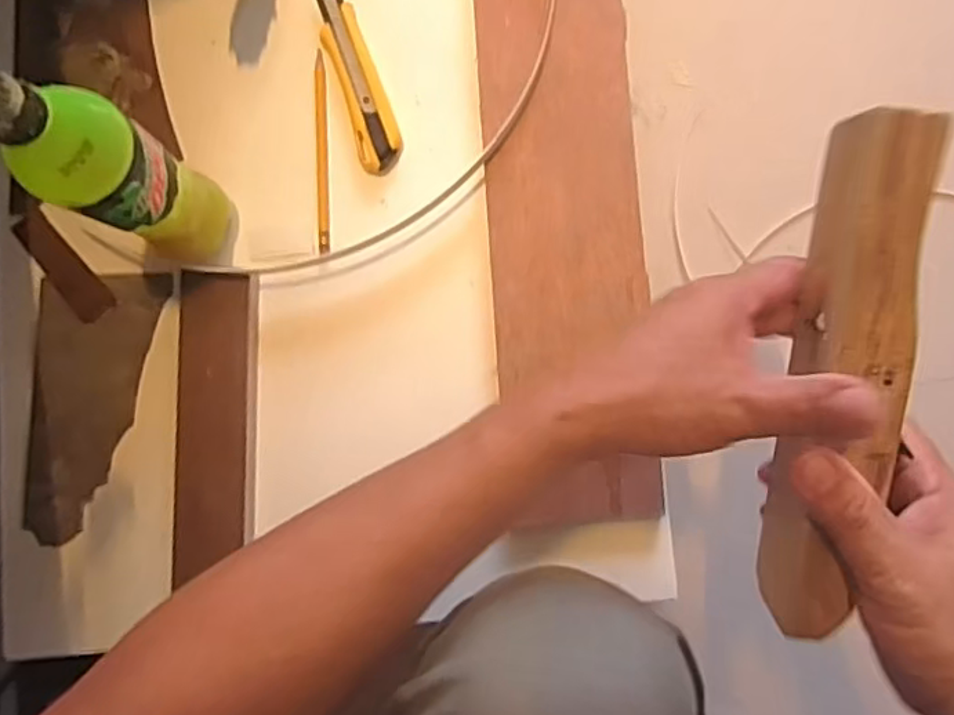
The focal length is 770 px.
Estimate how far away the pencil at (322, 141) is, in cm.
58.0
